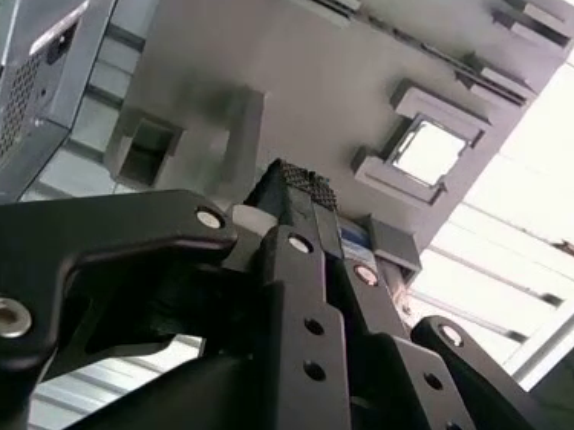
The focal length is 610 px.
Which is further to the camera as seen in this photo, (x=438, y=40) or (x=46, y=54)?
(x=438, y=40)

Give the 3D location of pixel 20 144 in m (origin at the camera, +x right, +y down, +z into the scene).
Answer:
(-0.143, -0.038, 0.318)

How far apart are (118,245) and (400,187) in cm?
30.2

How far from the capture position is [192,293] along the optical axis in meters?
0.113

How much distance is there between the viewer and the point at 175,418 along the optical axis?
3.00 inches

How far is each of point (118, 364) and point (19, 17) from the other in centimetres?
35.5

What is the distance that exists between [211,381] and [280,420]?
1.6 centimetres

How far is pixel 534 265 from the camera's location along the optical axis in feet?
1.420

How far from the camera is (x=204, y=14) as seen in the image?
1.103ft

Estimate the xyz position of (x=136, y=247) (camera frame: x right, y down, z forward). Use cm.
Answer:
(-2.4, 0.5, 9.7)

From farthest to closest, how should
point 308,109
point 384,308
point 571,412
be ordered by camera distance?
point 571,412, point 308,109, point 384,308

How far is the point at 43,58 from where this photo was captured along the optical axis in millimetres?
291

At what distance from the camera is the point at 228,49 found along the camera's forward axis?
1.134 feet

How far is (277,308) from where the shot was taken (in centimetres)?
9.7

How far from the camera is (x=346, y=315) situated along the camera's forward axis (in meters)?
0.120

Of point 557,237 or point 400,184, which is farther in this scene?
point 557,237

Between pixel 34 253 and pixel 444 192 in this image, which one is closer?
pixel 34 253

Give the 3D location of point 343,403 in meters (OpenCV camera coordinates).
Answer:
(0.008, 0.026, 0.083)

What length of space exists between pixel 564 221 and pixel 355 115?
0.541 feet

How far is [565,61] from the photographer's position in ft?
1.181

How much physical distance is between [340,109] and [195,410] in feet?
0.987

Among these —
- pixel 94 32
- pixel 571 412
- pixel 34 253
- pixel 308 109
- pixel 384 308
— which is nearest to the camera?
pixel 34 253

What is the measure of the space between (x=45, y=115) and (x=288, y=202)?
0.250 metres
